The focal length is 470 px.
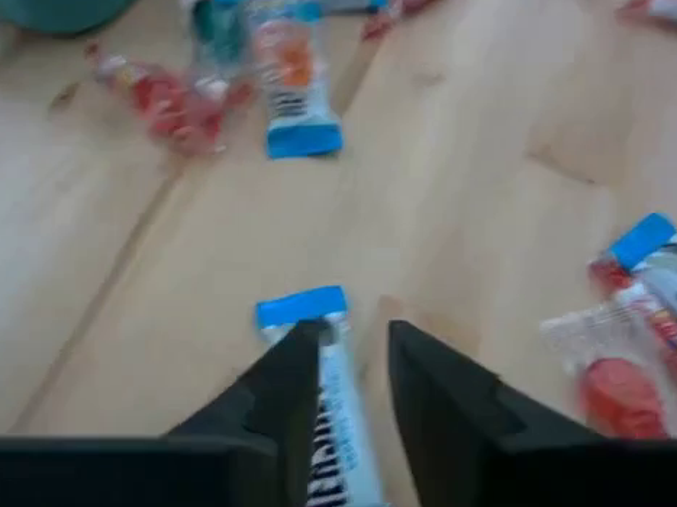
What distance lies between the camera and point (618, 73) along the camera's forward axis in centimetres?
25.9

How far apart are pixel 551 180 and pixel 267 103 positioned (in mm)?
137

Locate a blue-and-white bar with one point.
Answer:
(322, 391)

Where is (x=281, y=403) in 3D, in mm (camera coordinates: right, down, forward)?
(-8, 21, 67)

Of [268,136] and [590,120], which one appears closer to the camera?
[268,136]

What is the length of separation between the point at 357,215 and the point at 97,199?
11.1 cm

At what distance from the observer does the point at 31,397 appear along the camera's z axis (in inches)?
6.18

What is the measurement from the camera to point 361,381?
17.3 cm

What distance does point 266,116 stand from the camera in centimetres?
22.1

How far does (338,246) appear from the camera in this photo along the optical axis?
196 mm

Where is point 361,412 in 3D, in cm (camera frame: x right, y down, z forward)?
(0.8, 5.6, 16.6)

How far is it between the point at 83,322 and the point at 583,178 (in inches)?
8.88

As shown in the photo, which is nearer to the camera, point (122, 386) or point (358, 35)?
point (122, 386)

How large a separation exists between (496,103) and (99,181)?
19.3cm

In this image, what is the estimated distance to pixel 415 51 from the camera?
0.252 meters

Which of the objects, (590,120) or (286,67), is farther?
(590,120)

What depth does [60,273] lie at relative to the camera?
177mm

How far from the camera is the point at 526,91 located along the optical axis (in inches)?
9.72
